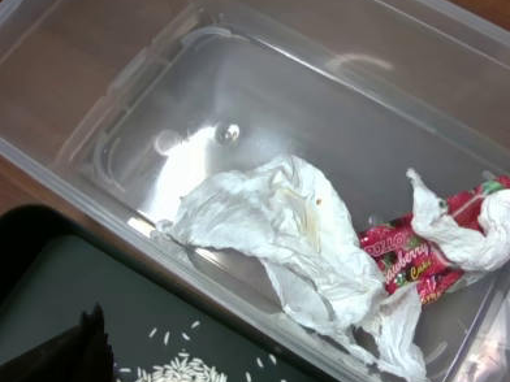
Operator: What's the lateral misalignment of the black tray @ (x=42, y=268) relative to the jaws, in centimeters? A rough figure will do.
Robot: left by 18
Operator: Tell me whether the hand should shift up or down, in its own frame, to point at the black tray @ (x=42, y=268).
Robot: down
